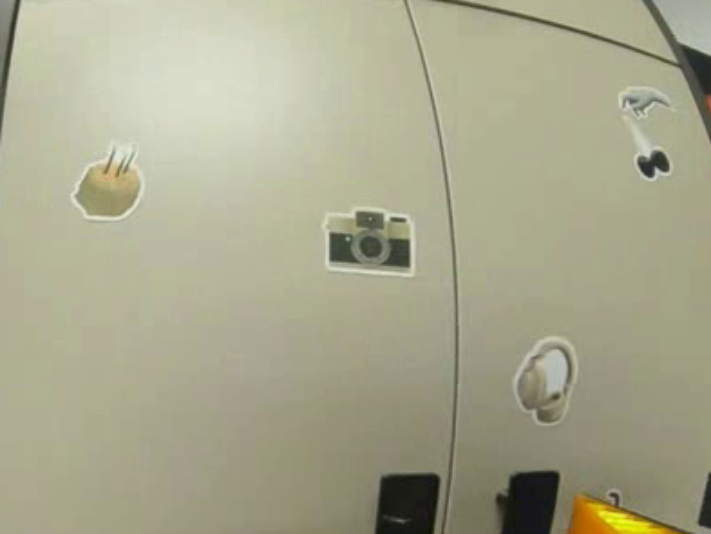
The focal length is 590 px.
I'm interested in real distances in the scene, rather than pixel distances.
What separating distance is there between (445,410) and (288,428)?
87 mm

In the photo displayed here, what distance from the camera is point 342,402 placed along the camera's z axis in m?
0.29

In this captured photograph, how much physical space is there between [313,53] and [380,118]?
0.06 m

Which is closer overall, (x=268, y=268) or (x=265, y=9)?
(x=268, y=268)

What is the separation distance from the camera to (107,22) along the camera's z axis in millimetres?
304

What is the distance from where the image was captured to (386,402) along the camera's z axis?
11.52 inches

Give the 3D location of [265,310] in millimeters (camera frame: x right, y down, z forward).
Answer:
(-45, 25, 286)

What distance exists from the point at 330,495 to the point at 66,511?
0.448 ft

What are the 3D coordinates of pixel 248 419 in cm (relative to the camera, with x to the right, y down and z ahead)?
(-5.1, 8.4, 27.1)

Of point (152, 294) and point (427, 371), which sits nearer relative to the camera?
point (152, 294)

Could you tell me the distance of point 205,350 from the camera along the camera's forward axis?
27.3cm

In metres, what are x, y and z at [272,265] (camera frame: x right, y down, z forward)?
(-0.042, -0.001, 0.292)

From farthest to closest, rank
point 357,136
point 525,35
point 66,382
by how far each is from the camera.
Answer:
point 525,35
point 357,136
point 66,382

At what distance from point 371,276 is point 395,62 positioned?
0.16 metres

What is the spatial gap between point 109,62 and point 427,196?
0.649 ft

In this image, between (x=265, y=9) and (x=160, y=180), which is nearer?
(x=160, y=180)

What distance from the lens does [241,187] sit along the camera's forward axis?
298 mm

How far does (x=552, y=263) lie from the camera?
34.5cm

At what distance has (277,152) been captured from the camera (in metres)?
0.31

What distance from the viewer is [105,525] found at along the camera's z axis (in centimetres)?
23.9

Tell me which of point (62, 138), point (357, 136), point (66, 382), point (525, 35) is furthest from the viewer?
point (525, 35)

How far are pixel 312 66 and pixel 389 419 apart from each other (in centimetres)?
22.8

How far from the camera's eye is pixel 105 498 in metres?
0.24
